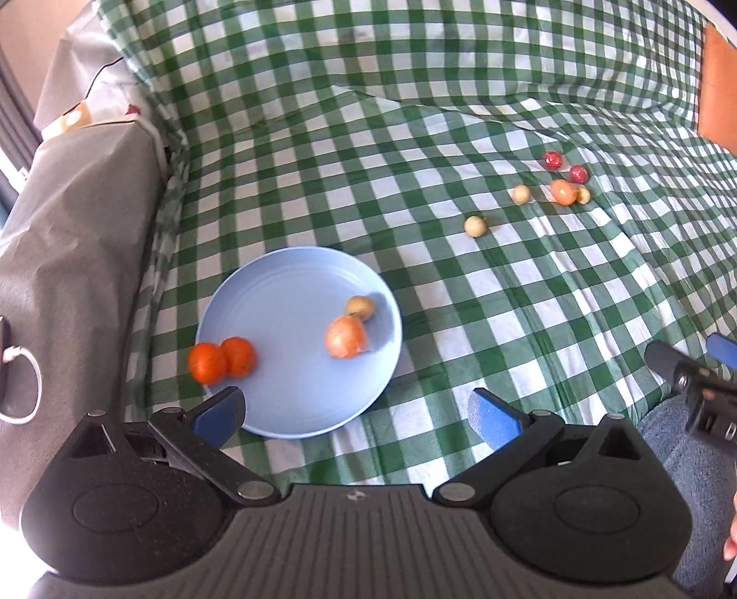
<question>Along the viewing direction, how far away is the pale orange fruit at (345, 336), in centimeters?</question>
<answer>In camera coordinates, the pale orange fruit at (345, 336) has a depth of 30 centimeters.</answer>
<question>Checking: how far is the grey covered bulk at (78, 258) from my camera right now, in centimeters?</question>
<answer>Measured from the camera, the grey covered bulk at (78, 258) is 26 centimeters away.</answer>
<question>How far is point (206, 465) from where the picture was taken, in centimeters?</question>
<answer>Relative to the camera, point (206, 465) sits at a depth of 7 centimeters.</answer>
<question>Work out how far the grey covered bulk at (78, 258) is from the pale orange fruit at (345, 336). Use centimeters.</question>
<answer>As the crow flies, the grey covered bulk at (78, 258) to the pale orange fruit at (345, 336) is 28 centimeters.</answer>
